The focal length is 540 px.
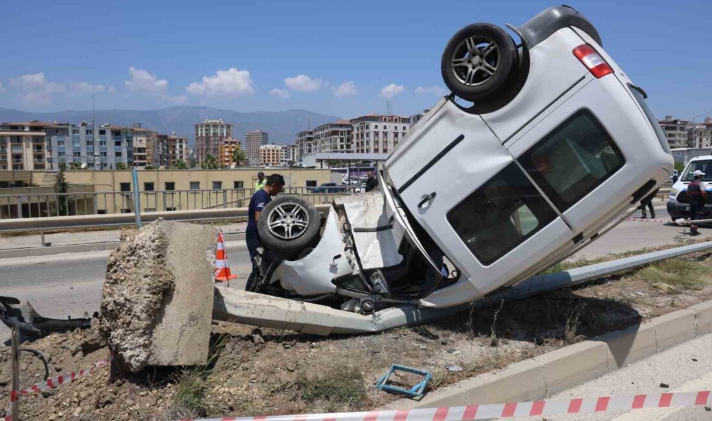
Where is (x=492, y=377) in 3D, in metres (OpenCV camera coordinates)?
(0.99, 1.21, 3.93)

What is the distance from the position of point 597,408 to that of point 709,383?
1.65m

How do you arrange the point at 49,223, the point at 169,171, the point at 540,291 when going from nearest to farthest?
the point at 540,291 < the point at 49,223 < the point at 169,171

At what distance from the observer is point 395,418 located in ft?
10.3

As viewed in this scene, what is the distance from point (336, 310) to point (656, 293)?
4.23m

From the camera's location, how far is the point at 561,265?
7.79 meters

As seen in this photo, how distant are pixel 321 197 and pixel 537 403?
17361 millimetres

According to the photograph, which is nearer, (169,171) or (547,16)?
(547,16)

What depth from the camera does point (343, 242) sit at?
4949mm

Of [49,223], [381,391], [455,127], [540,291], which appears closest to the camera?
[381,391]

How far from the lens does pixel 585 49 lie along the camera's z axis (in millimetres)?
4121

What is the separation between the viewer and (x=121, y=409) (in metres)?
3.38

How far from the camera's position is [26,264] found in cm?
1092

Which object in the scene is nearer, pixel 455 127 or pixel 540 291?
pixel 455 127

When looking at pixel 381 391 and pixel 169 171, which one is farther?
pixel 169 171

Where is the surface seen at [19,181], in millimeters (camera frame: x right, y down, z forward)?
(-36482, -3119, 58781)

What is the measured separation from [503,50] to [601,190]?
4.23 feet

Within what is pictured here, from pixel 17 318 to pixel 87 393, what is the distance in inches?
63.5

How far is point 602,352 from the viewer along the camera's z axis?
4.62 metres

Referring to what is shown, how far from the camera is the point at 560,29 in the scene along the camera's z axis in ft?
13.8

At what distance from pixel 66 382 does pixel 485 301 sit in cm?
357

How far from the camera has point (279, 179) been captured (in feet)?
22.3

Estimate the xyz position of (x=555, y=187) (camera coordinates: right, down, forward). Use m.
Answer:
(1.55, -0.18, 4.21)
